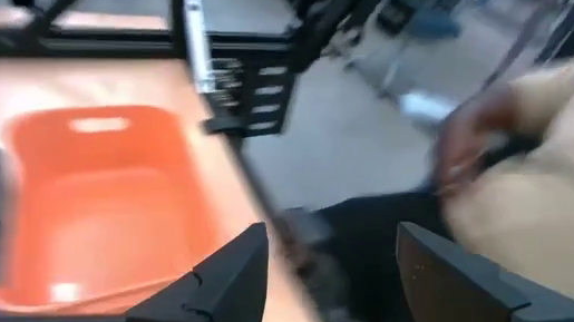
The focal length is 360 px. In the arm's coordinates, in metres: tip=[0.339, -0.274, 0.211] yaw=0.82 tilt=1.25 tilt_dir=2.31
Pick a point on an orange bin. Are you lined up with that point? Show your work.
Orange bin: at (105, 204)
Spot straight below the gripper: below the image
Error right in the image ≈ -0.160 m
Error up in the image ≈ 0.189 m
Image right, in the arm's axes = (cos(yaw), sin(yaw)) = (cos(0.82), sin(0.82)) = (0.682, 0.731)
Image up, in the arm's axes = (-sin(yaw), cos(yaw)) = (-0.731, 0.682)
Move = error right × image right + error up × image up = -0.160 × (0.682, 0.731) + 0.189 × (-0.731, 0.682) = (-0.247, 0.012) m
Goal = tip + move = (0.339, -0.274) + (-0.247, 0.012) = (0.092, -0.262) m
Distance to move = √((-0.247)² + 0.012²) = 0.247 m
Lined up (within 0.02 m)? 0.247 ≥ 0.02, so no
